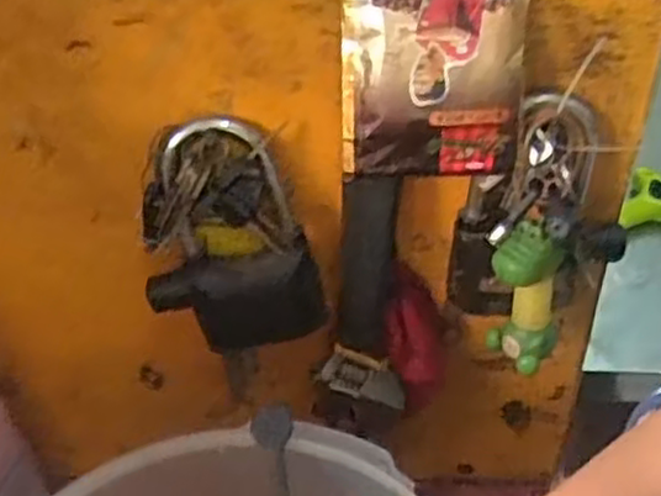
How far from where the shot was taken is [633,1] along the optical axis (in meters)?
0.40

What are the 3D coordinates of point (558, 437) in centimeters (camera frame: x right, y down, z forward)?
(16.6, 13.8, 64.5)

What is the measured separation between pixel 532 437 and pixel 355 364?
0.613 ft

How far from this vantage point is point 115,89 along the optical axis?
1.503 ft

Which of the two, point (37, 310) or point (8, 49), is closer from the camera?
point (8, 49)

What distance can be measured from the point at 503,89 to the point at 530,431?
0.32 m

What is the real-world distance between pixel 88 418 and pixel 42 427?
0.04 meters

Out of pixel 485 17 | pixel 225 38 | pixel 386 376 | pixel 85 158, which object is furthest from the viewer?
pixel 386 376

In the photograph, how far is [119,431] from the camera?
2.220ft

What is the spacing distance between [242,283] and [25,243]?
5.54 inches

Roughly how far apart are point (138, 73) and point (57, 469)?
37.6 cm

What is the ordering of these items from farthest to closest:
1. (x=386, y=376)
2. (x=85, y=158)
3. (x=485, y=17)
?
(x=386, y=376)
(x=85, y=158)
(x=485, y=17)

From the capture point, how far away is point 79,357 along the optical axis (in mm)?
611

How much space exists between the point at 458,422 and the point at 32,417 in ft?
1.01

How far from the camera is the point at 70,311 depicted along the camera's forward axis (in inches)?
22.74

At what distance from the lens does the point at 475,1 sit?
0.40m

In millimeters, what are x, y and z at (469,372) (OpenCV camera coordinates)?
(92, 82, 590)

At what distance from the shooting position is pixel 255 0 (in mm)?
415

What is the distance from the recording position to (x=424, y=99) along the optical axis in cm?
41.5

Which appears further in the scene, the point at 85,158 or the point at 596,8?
the point at 85,158

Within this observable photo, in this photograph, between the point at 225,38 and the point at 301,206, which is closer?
the point at 225,38

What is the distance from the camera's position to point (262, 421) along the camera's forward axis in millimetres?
449

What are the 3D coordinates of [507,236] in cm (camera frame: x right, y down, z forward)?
(9.1, -0.6, 45.5)
